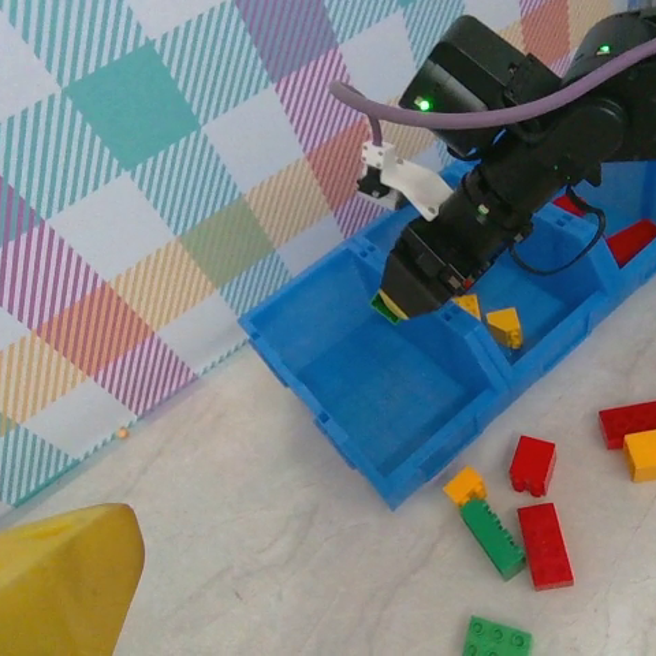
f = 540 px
A tool is carried from the green brick located at column 500, row 547 straight over to the yellow brick located at column 652, row 451. Does it head left or right in the picture? right
If a tag for the gripper must sit beside it facing away from the green brick located at column 500, row 547, should it go on the gripper's right or left side? left
Which way, left or right, would I slide the gripper in a photo edit to move it away from the yellow brick located at column 652, row 451? left
